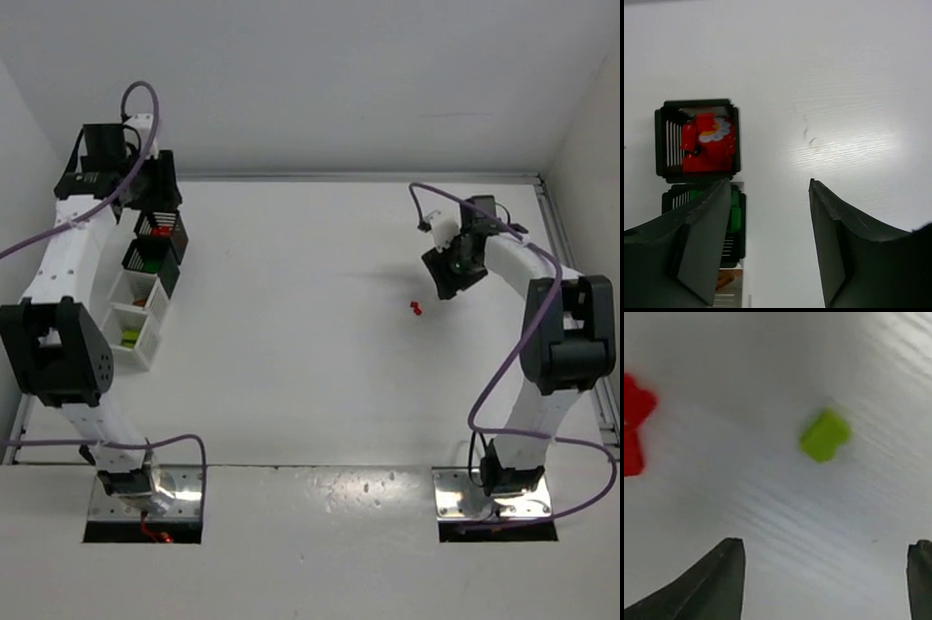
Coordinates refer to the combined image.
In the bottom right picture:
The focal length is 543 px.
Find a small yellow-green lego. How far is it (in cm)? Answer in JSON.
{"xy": [825, 434], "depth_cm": 18.1}
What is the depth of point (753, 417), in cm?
17.9
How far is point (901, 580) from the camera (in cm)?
21.2
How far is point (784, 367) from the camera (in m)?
0.173
